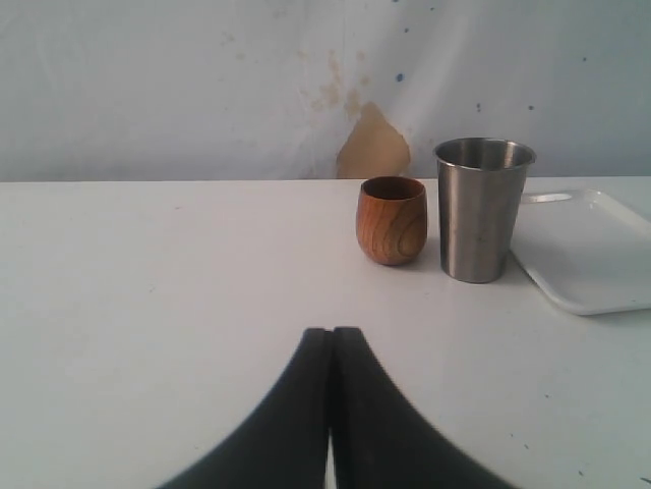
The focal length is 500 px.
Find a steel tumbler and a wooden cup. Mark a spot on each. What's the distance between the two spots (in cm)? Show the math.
Steel tumbler: at (483, 209), depth ≈ 43.2 cm
Wooden cup: at (392, 219), depth ≈ 47.3 cm
Gap across the image ≈ 7.3 cm
Depth gap = 47.3 - 43.2 = 4.1 cm
Total distance = √(gap across the image² + depth gap²) = √(7.3² + 4.1²) = 8.4 cm
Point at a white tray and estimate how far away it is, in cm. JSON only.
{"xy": [590, 255], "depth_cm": 50.8}
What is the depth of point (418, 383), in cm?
36.3
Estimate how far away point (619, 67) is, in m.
0.68
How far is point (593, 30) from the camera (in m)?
0.65
